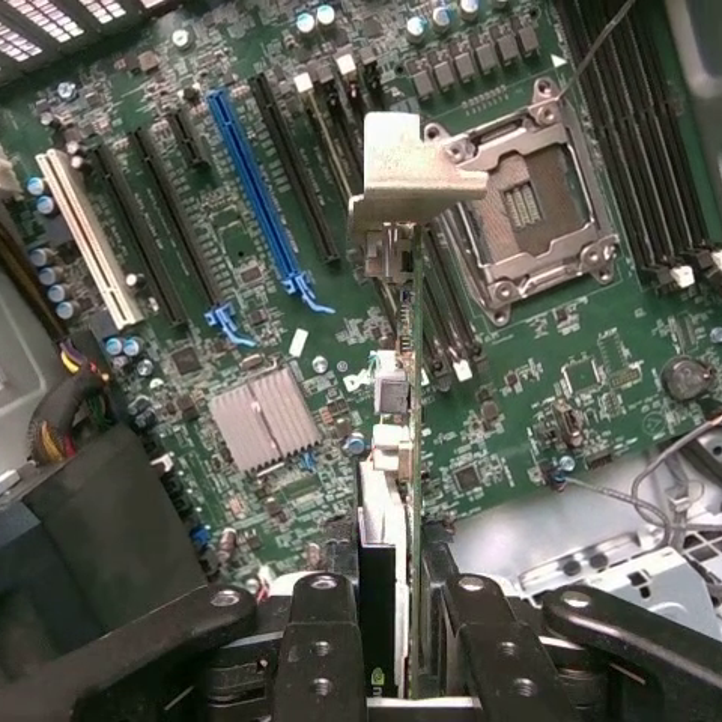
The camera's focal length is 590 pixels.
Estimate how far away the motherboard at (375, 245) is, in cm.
28.8
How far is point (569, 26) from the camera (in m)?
0.271
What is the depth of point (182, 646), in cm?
9.0
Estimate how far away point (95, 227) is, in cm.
27.6
